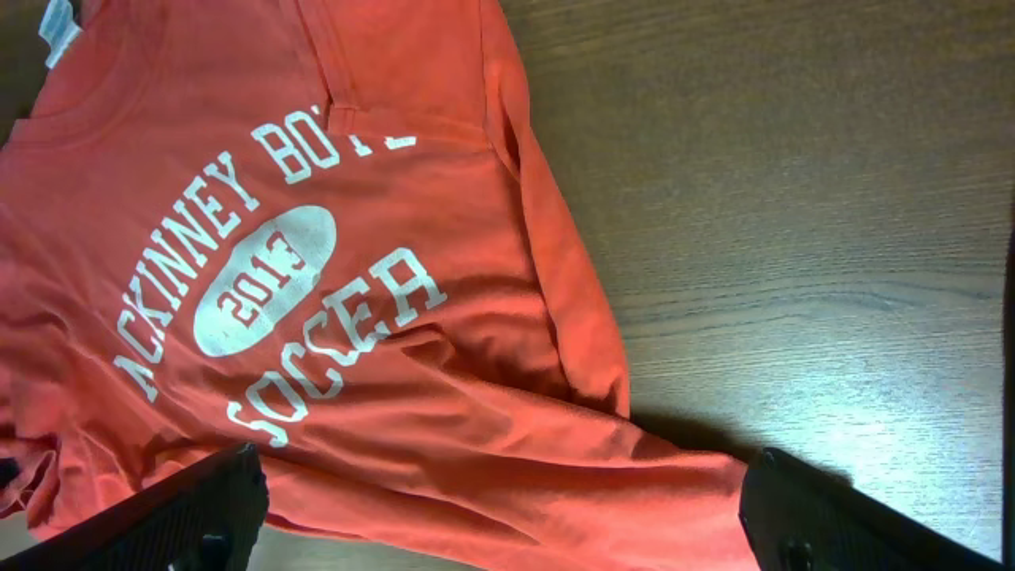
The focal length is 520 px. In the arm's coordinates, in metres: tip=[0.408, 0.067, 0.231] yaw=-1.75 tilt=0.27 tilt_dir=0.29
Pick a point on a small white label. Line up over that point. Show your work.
Small white label: pixel (57, 29)
Where the gripper would land: (550, 271)
Offset right in the image ≈ -0.329 m
Offset up in the image ≈ 0.152 m
Image right, in the arm's axes = (cos(yaw), sin(yaw)) = (cos(-1.75), sin(-1.75)) = (-0.178, -0.984)
Image up, in the arm's axes = (-sin(yaw), cos(yaw)) = (0.984, -0.178)
Move = offset right * image right + offset up * image up = -0.329 * (-0.178, -0.984) + 0.152 * (0.984, -0.178) = (0.208, 0.297) m
Goal = tip + move = (0.408, 0.067) + (0.208, 0.297) = (0.616, 0.364) m
Distance to move = sqrt(0.208^2 + 0.297^2) = 0.363 m
Lined up before the move (within 0.02 m)? 0.363 >= 0.02, so no
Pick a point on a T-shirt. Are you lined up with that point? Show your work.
T-shirt: pixel (297, 278)
Where the gripper would land: (550, 271)
Offset right in the image ≈ -0.173 m
Offset up in the image ≈ -0.011 m
Image right, in the arm's axes = (cos(yaw), sin(yaw)) = (cos(-1.75), sin(-1.75)) = (-0.178, -0.984)
Image up, in the arm's axes = (-sin(yaw), cos(yaw)) = (0.984, -0.178)
Move = offset right * image right + offset up * image up = -0.173 * (-0.178, -0.984) + (-0.011) * (0.984, -0.178) = (0.020, 0.172) m
Goal = tip + move = (0.408, 0.067) + (0.020, 0.172) = (0.428, 0.239) m
Distance to move = sqrt(0.020^2 + 0.172^2) = 0.173 m
Lined up (within 0.02 m)? 0.173 >= 0.02, so no
